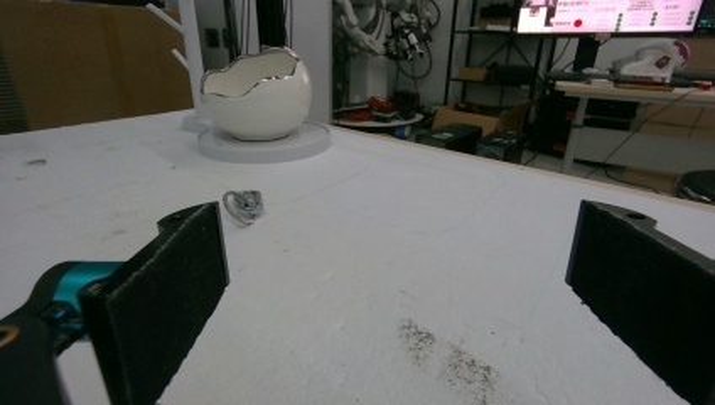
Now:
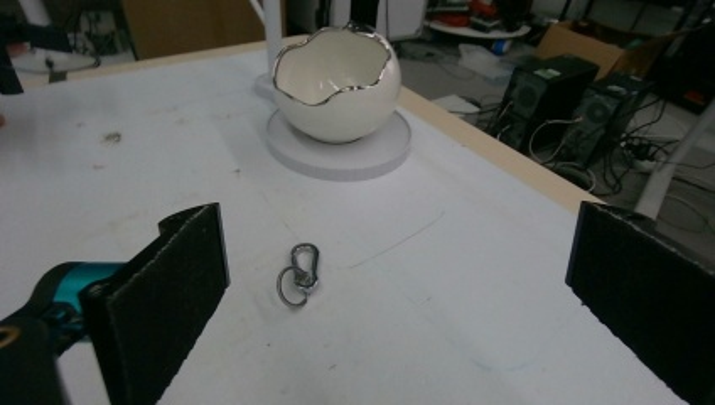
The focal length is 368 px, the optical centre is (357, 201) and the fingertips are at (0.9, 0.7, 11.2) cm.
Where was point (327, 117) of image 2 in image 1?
[253, 108]
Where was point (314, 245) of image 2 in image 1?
[254, 190]
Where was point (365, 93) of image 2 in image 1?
[283, 83]
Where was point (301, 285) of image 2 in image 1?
[246, 207]
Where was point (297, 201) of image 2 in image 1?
[234, 176]
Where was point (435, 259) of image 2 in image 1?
[366, 189]
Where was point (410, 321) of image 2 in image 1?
[352, 220]
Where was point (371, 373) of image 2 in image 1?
[324, 249]
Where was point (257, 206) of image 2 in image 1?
[196, 182]
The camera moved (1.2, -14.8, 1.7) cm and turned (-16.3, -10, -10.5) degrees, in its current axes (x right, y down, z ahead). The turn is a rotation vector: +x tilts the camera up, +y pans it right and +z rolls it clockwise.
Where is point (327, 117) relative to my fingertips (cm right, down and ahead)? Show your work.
Match in image 1: (253, 108)
Lens distortion: small
With the camera's turn undone = (253, 108) rotated by (16.3, 10, 10.5) degrees = (341, -24)
Parallax in y = -24 - 117 = -141 px
Pixels from centre = -24 - 201 = -225 px
Depth = (focal length · move down - pixels from centre · move ahead) / parallax = (368 · (-14.8) - (-225) · 1.7) / (-141) = (-5446.4 - (-382.5)) / (-141) = -5063.9 / (-141) = 35.9 cm
Right of the camera = (x - centre x) · depth / focal length = (327 - 357) · 35.9 / 368 = -2.9 cm
Down from the camera = (y - centre y) · depth / focal length = (117 - 201) · 35.9 / 368 = -8.2 cm
Offset = (right, down, depth) - fingertips = (-2.9, -8.2, 35.9) - (0.9, 0.7, 11.2) = (-3.8, -8.9, 24.7) cm
If I closed now, would that point be between the fingertips? no
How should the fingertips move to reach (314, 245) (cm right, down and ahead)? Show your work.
Match in image 1: (254, 190)
Lens distortion: small
With the camera's turn undone = (254, 190) rotated by (16.3, 10, 10.5) degrees = (331, 70)
Parallax in y = 70 - 245 = -175 px
Pixels from centre = 70 - 201 = -131 px
Depth = (focal length · move down - pixels from centre · move ahead) / parallax = (368 · (-14.8) - (-131) · 1.7) / (-175) = (-5446.4 - (-222.7)) / (-175) = -5223.7 / (-175) = 29.8 cm
Right of the camera = (x - centre x) · depth / focal length = (314 - 357) · 29.8 / 368 = -3.5 cm
Down from the camera = (y - centre y) · depth / focal length = (245 - 201) · 29.8 / 368 = 3.6 cm
Offset = (right, down, depth) - fingertips = (-3.5, 3.6, 29.8) - (0.9, 0.7, 11.2) = (-4.4, 2.9, 18.6) cm
If I closed now, would that point be between the fingertips? no
